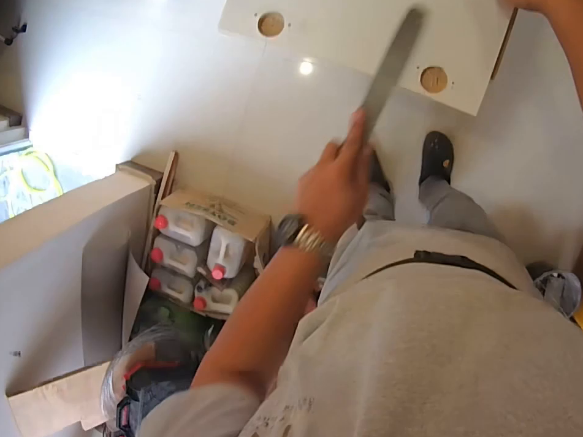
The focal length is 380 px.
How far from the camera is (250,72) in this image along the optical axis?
118.0cm

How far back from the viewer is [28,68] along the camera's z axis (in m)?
1.423

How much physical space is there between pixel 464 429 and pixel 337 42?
424 mm

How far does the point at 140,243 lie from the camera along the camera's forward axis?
1.351m

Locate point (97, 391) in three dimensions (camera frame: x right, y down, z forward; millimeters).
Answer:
(-619, 530, 967)

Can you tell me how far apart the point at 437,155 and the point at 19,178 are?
2.046 m

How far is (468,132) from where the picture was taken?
1150 millimetres

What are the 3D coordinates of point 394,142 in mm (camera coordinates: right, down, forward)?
(341, -253, 1213)

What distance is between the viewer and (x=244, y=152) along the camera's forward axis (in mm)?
1276

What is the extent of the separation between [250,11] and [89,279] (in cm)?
100.7

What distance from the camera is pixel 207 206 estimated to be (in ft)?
4.086

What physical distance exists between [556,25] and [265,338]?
44.1 cm

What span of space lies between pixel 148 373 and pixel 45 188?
111.4cm

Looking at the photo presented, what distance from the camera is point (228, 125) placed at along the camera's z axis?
1.267m

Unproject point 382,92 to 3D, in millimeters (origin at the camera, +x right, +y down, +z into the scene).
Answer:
(108, -154, 435)

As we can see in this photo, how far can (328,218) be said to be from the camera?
441mm

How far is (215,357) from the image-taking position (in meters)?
0.391

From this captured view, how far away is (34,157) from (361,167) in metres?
1.793
